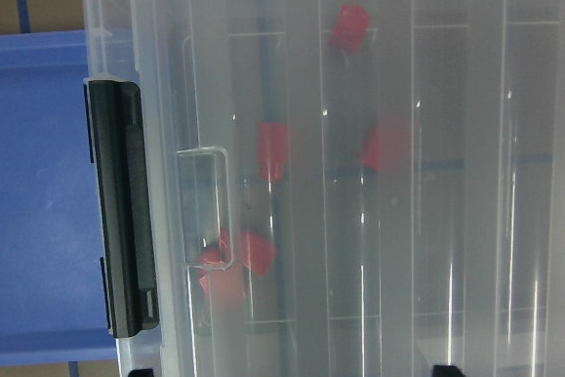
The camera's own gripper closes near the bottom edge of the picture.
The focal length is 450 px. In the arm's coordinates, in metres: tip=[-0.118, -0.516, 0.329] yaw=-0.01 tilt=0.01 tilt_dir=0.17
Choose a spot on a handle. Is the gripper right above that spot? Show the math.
Handle: at (112, 102)
Spot straight below the gripper: (267, 233)
Gap right in the picture ≈ -0.104 m
Gap up in the picture ≈ 0.117 m
Picture right, in the arm's axes = (cos(yaw), sin(yaw)) = (cos(-0.01), sin(-0.01)) = (1.000, -0.010)
Picture up, in the arm's axes = (-sin(yaw), cos(yaw)) = (0.010, 1.000)
Move = gap right × picture right + gap up × picture up = -0.104 × (1.000, -0.010) + 0.117 × (0.010, 1.000) = (-0.103, 0.118) m
Target = tip + move = (-0.118, -0.516) + (-0.103, 0.118) = (-0.221, -0.398) m
Length of the move = √((-0.103)² + 0.118²) = 0.157 m
Lined up (within 0.02 m)? 0.157 ≥ 0.02, so no
